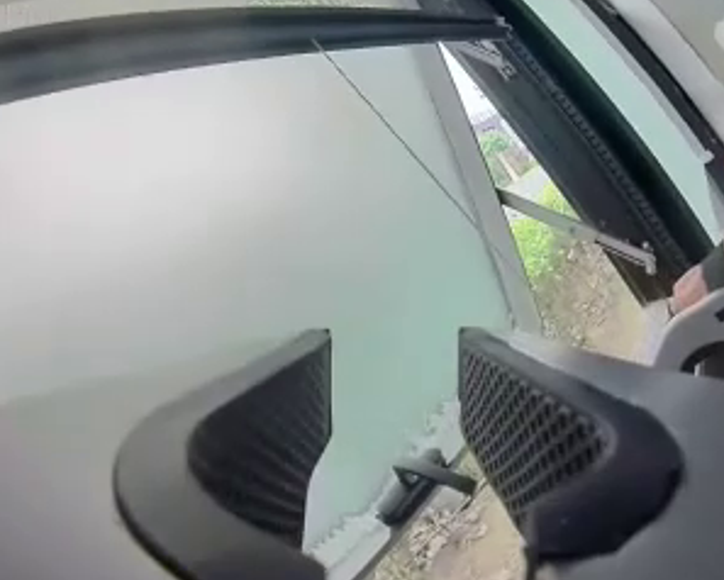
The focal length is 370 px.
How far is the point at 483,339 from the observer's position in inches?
4.25

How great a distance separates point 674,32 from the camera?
1.655 metres

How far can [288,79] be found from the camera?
412 millimetres

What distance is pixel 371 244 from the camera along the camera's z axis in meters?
0.506

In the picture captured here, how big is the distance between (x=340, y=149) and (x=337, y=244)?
0.129 metres

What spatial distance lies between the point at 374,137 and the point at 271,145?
0.170 metres

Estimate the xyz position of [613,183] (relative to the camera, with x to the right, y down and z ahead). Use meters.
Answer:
(0.386, -0.140, 0.476)

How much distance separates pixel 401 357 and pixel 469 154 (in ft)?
1.199

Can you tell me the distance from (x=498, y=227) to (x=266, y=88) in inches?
18.60

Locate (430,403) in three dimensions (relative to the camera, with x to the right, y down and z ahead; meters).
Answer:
(0.099, 0.172, 0.570)

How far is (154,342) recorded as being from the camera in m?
0.346

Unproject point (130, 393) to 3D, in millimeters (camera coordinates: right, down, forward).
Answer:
(-212, 107, 334)

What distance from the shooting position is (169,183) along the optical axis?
1.121 feet

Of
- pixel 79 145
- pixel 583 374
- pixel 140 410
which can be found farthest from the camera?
pixel 140 410

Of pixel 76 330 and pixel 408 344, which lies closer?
pixel 76 330

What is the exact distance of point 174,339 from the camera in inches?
14.07

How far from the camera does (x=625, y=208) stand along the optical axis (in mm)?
485

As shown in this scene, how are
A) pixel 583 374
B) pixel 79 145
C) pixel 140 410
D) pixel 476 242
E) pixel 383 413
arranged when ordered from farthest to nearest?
pixel 476 242, pixel 383 413, pixel 140 410, pixel 79 145, pixel 583 374

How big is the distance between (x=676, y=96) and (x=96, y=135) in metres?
2.454

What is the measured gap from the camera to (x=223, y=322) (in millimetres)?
386

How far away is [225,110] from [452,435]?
1.786ft

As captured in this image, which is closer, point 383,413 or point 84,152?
point 84,152

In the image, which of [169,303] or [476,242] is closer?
[169,303]
